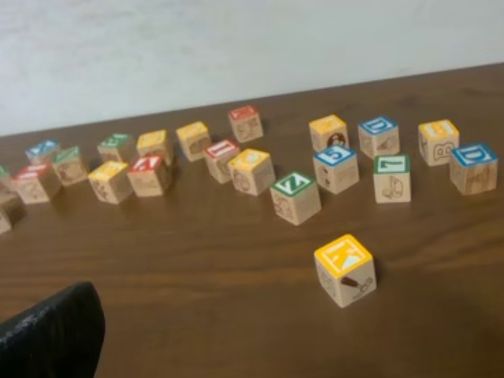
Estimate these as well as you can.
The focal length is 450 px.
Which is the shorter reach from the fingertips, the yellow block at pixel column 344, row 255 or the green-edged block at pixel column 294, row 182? yellow block
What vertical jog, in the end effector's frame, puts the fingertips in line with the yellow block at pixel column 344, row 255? 114 mm down
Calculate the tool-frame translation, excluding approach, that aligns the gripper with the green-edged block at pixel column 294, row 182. 23 mm to the left; 106 mm down
